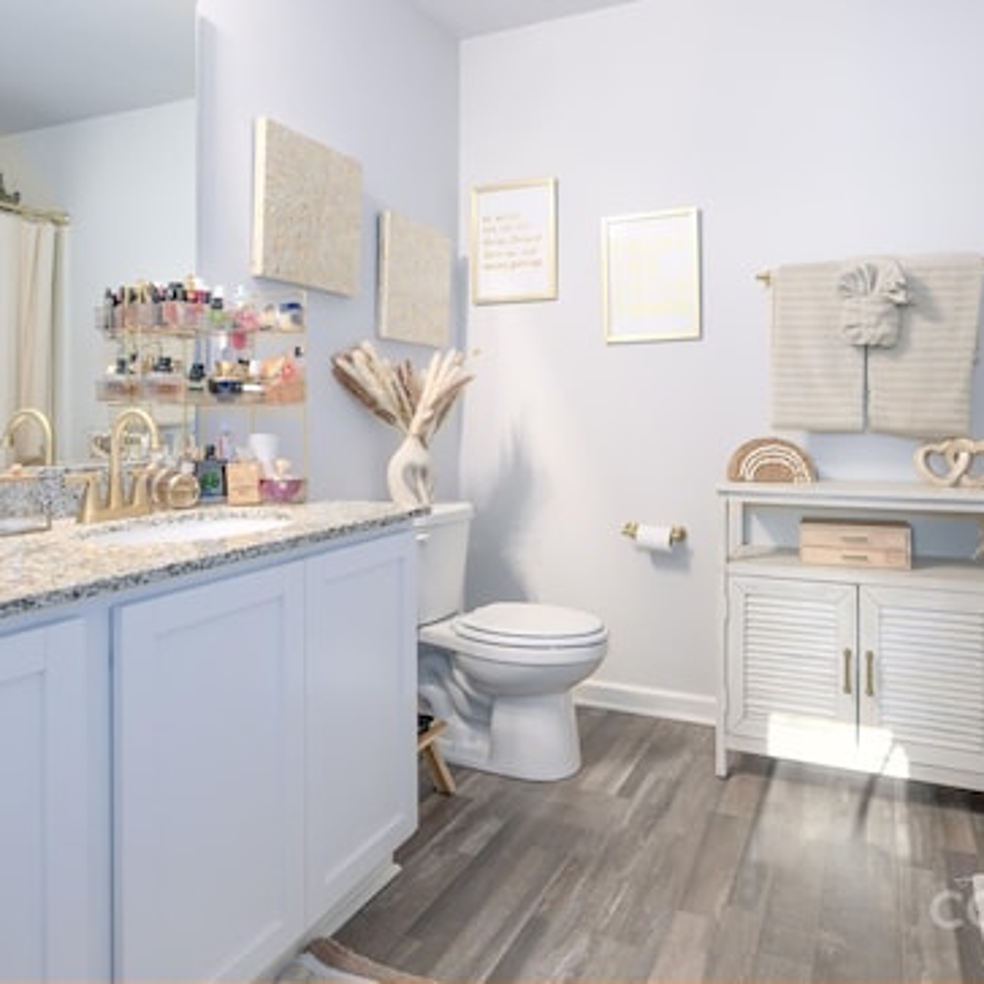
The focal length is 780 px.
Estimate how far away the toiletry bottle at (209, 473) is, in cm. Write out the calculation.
Edge pixels: (211, 444), (212, 502)
Physical span ≈ 14.6 cm
Span in pixels = √((212 - 211)² + (502 - 444)²) = 58 px
Depth = focal length × physical span / span in pixels = 780 × 14.6 / 58 = 196.3 cm
